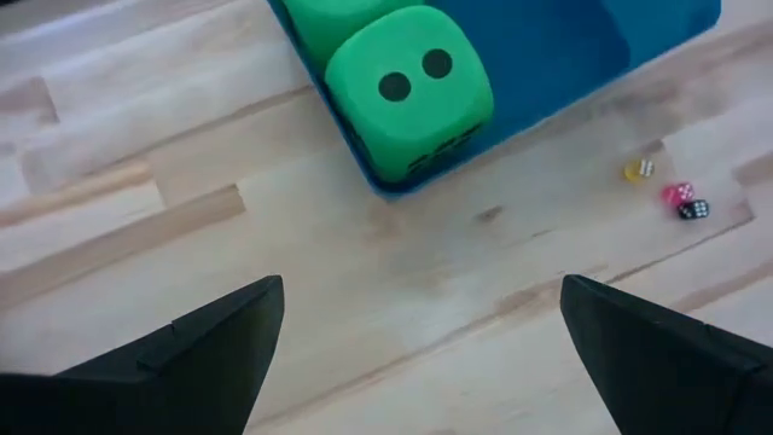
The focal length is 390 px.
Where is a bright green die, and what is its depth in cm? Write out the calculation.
Pixel: (406, 79)
Edge pixels: (350, 123), (475, 52)
Apparent size = sqrt((475 - 350)**2 + (123 - 52)**2) = 144 px
Real size ~ 8.0 cm
Depth = focal length * real size / apparent size = 390 * 8.0 / 144 = 21.7 cm
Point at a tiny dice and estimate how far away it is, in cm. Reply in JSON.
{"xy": [693, 210], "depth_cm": 29.1}
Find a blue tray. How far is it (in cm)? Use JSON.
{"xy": [557, 46], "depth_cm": 30.7}
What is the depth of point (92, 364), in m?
0.061
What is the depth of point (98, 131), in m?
0.283
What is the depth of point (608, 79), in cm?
30.1
